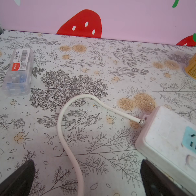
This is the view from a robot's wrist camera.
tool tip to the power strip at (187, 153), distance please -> 13.7cm.
